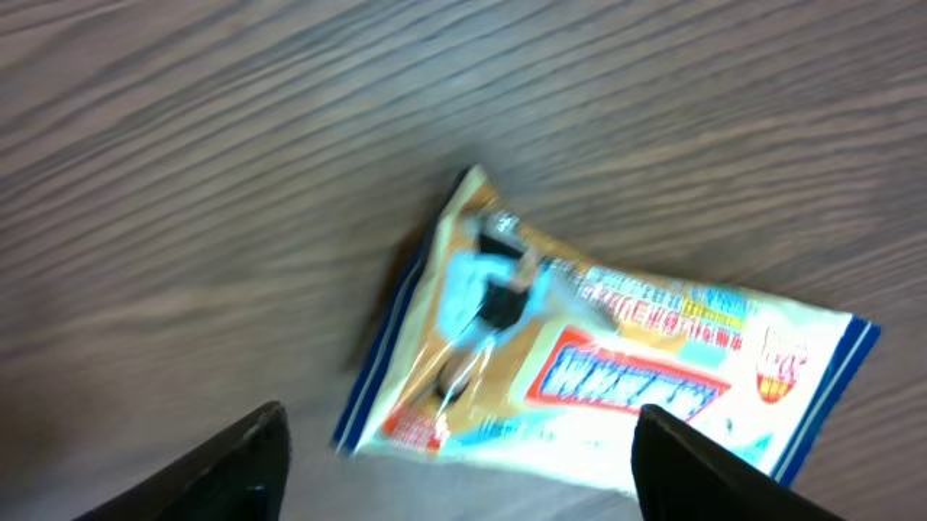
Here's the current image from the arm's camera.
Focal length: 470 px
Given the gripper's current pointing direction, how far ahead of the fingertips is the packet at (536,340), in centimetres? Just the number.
9.7
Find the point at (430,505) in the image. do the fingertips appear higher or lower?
higher
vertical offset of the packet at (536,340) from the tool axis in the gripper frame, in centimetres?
down by 4.4
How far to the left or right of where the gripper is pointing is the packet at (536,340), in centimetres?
right by 3.2
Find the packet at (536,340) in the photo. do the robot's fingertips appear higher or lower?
lower
